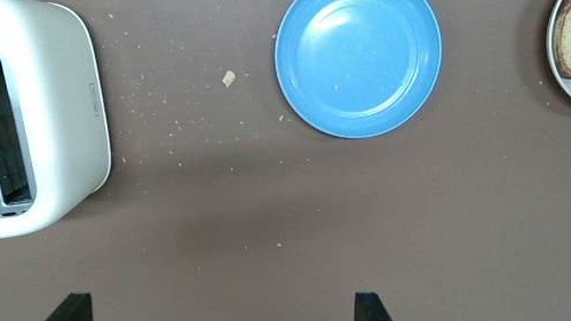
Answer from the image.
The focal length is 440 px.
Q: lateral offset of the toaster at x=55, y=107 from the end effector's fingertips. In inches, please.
About 6.7 in left, I think.
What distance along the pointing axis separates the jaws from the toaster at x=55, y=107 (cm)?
24.3 cm from the fingertips.
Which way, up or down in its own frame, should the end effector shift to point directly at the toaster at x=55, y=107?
It's up.
